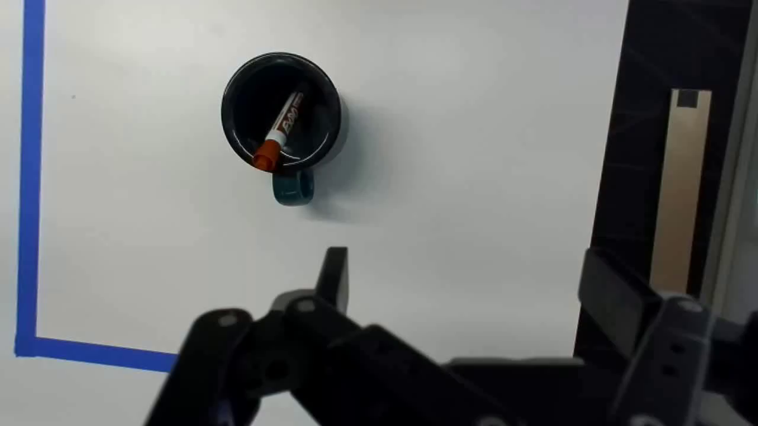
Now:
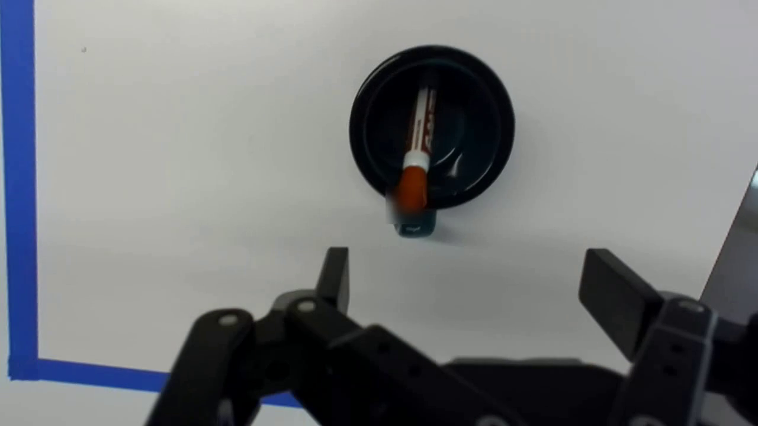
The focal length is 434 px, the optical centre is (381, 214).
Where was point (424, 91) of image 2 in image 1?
[293, 94]
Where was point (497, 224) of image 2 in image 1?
[386, 204]
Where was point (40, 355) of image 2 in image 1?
[38, 334]
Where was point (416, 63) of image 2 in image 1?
[263, 67]
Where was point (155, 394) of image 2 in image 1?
[122, 368]
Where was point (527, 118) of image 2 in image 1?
[395, 114]
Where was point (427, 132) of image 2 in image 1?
[287, 119]
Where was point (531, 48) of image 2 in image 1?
[388, 61]
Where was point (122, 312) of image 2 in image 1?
[98, 294]
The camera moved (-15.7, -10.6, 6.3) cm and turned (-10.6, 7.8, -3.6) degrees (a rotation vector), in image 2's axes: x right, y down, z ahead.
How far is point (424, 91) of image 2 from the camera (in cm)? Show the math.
In image 1: (293, 94)
Lens distortion: small
Without the rotation = (293, 94) rotated by (10.6, -7.8, 3.6) degrees = (231, -13)
Shift in x = 231 − 424 = -193 px
Pixels from centre = 231 − 381 = -150 px
Depth = (focal length × move right − pixels from centre × move ahead) / shift = (434 × (-15.7) − (-150) × 6.3) / (-193) = (-6813.8 − (-945)) / (-193) = -5868.8 / (-193) = 30.4 cm
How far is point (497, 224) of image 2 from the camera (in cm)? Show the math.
In image 1: (386, 204)
Lens distortion: small
Without the rotation = (386, 204) rotated by (10.6, -7.8, 3.6) degrees = (329, 120)
Shift in x = 329 − 497 = -168 px
Pixels from centre = 329 − 381 = -52 px
Depth = (focal length × move right − pixels from centre × move ahead) / shift = (434 × (-15.7) − (-52) × 6.3) / (-168) = (-6813.8 − (-327.6)) / (-168) = -6486.2 / (-168) = 38.6 cm
